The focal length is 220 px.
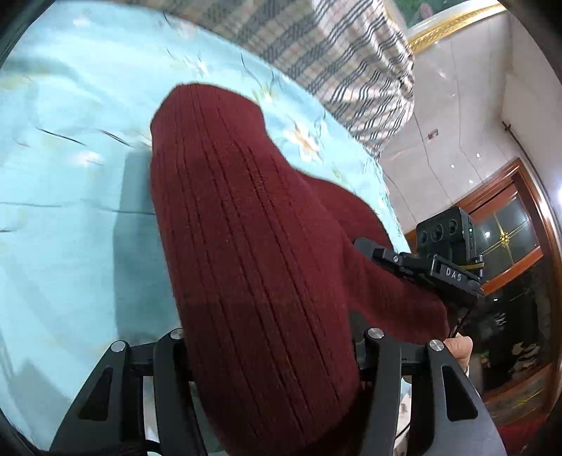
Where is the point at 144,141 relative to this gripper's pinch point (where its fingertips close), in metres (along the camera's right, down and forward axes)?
(-0.115, -0.117, 0.020)

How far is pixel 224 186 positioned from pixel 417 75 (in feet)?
3.850

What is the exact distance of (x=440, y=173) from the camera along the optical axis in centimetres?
144.8

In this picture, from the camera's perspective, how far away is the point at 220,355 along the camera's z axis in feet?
0.206

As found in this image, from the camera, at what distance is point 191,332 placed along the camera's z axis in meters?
0.067

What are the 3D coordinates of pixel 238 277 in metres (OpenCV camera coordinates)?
(-0.013, 0.014, 0.072)

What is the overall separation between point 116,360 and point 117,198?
0.347 feet

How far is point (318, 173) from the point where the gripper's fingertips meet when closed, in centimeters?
28.6

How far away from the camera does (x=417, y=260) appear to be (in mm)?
141

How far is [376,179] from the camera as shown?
68.8 centimetres

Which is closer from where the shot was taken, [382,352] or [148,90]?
[382,352]

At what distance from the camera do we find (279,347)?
0.063 metres

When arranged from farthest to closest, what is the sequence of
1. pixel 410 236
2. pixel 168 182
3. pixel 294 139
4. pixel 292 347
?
pixel 410 236, pixel 294 139, pixel 168 182, pixel 292 347

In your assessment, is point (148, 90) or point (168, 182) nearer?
point (168, 182)

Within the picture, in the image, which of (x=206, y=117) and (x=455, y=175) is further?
(x=455, y=175)

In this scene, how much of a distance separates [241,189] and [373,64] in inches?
24.94

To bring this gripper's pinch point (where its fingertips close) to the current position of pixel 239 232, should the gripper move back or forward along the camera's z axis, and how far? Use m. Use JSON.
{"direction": "back", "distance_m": 0.052}

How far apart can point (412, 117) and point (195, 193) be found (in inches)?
53.80

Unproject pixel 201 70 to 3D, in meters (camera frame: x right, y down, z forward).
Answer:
(-0.108, -0.239, 0.232)

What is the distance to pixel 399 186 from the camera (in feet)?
5.356

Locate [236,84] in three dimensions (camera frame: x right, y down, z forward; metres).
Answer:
(-0.065, -0.244, 0.282)

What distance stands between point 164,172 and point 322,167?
1.115 feet

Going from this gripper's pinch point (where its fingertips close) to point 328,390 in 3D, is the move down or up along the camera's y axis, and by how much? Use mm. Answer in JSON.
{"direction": "down", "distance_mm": 18}

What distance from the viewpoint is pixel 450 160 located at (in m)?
1.346

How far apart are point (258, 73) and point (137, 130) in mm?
281

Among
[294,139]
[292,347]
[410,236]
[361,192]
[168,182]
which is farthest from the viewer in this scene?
[410,236]

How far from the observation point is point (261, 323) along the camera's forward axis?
6.7cm
